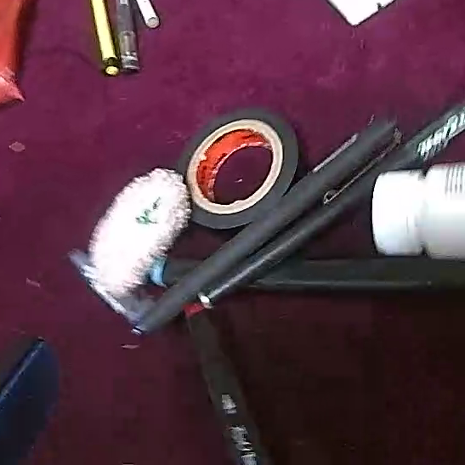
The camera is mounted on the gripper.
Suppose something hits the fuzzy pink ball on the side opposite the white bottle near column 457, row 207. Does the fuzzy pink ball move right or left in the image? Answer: right
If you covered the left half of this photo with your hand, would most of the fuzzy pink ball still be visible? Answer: no
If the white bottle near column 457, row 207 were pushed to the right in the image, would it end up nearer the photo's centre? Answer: no
